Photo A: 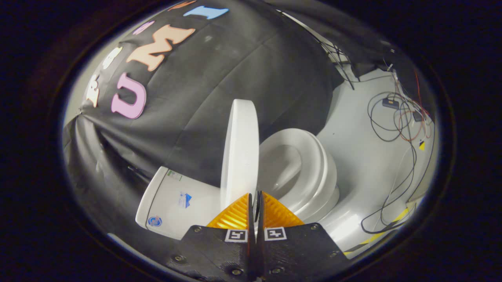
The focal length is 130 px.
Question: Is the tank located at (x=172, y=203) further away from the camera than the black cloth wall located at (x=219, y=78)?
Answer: Nope

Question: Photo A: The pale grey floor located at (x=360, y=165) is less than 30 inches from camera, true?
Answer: Yep

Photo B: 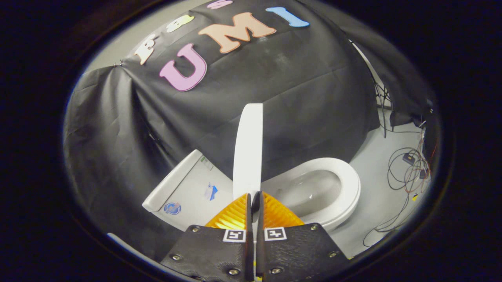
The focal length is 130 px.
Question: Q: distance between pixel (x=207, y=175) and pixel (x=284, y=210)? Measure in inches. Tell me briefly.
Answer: Around 16.6 inches.

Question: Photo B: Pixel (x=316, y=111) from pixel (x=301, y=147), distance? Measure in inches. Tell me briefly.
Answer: Straight line: 10.6 inches.

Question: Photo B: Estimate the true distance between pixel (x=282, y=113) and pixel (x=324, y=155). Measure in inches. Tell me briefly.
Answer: It comes to 17.2 inches.

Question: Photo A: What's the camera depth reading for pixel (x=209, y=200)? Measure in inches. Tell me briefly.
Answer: 18.2 inches or so.

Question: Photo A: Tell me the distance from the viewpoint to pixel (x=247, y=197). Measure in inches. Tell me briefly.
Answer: Looks like 5.0 inches.

